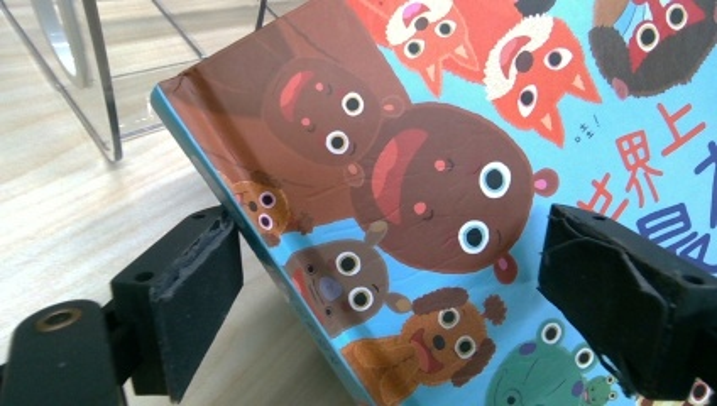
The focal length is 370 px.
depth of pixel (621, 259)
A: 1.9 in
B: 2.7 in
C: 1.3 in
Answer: B
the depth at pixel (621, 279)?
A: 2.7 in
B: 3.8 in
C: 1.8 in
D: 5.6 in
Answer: A
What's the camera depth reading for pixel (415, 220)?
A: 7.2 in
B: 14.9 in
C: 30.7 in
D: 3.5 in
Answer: D
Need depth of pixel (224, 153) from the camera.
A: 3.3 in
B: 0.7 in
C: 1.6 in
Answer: A
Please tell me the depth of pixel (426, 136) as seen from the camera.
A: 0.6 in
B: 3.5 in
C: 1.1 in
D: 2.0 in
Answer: B
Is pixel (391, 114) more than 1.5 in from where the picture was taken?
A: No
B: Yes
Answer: B
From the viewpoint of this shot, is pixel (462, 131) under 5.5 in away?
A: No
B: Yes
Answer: B
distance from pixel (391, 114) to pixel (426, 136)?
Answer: 0.4 in
